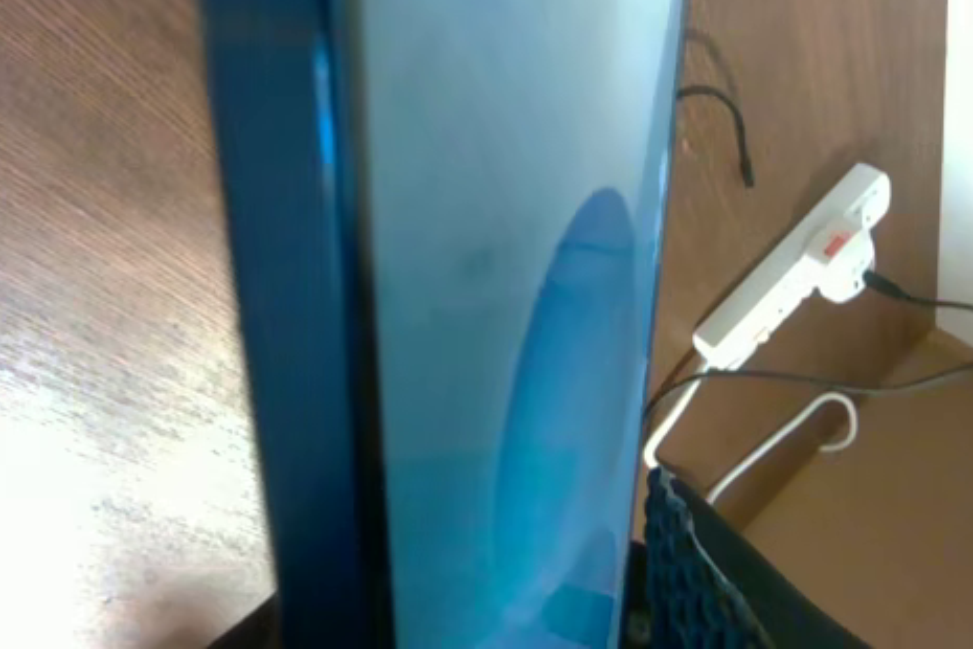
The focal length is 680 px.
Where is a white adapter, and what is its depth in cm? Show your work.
Pixel: (819, 260)
Edge pixels: (722, 367), (890, 194)
Apparent span = √((890 - 722)² + (367 - 194)²) = 241 px
True span ≈ 20.1 cm
Depth = focal length · true span / apparent span = 680 · 20.1 / 241 = 56.7 cm
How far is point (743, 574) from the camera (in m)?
0.07
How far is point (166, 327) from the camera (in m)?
0.29
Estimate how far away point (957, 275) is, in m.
0.78
